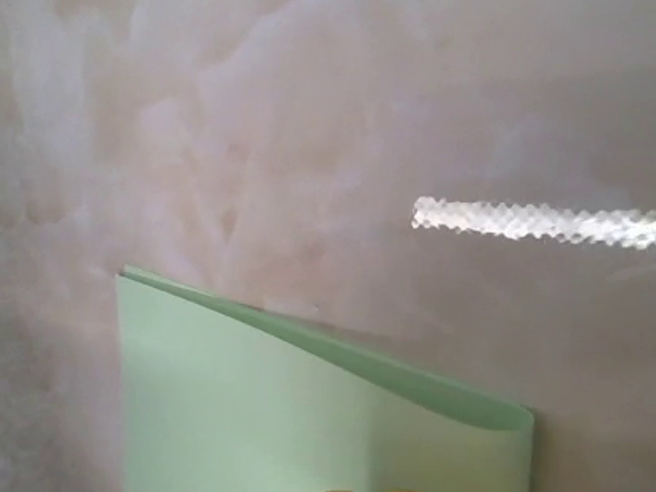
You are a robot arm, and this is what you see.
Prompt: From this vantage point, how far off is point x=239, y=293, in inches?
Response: 4.3 in

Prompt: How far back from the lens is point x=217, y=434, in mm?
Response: 116 mm

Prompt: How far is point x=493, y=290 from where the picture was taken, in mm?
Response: 77 mm

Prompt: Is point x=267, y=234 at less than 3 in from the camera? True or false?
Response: false

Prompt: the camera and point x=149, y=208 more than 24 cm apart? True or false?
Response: false

